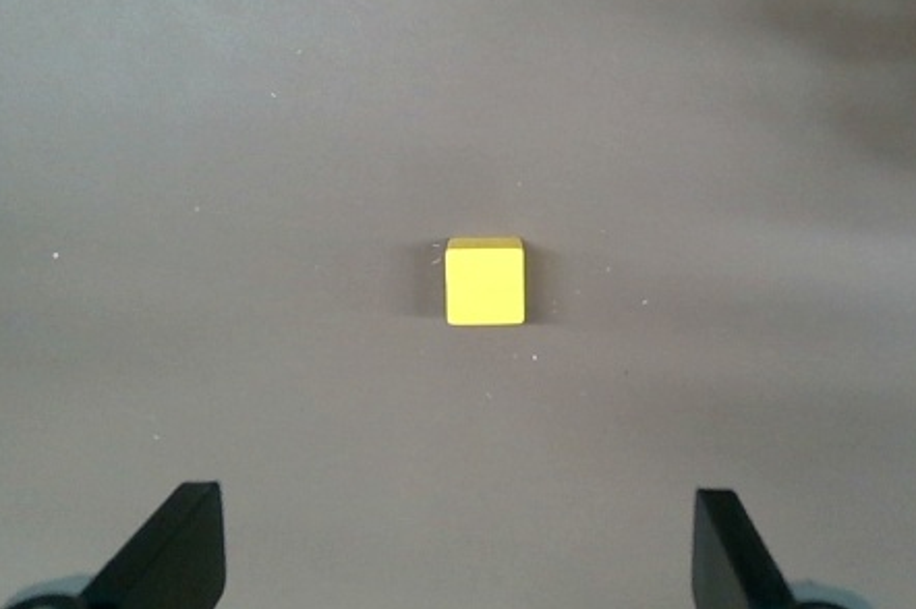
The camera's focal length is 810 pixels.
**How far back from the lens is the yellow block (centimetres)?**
51.0 cm.

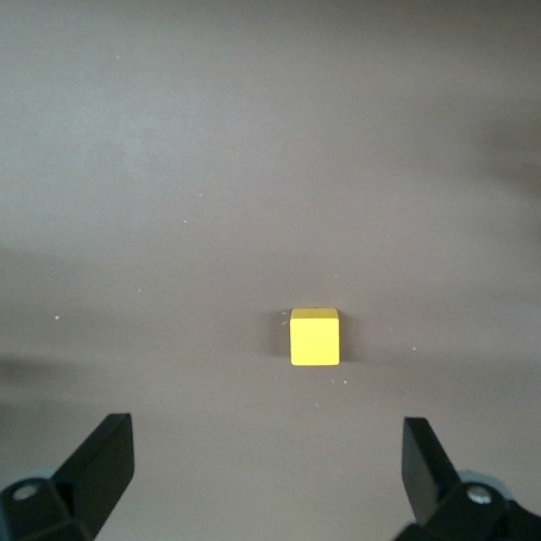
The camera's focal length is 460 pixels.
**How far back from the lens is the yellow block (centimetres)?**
46.9 cm.

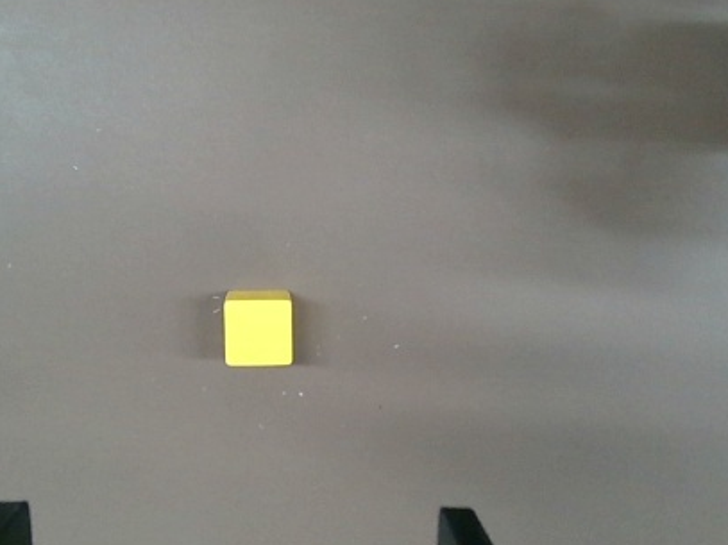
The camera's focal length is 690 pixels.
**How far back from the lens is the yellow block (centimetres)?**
51.0 cm.

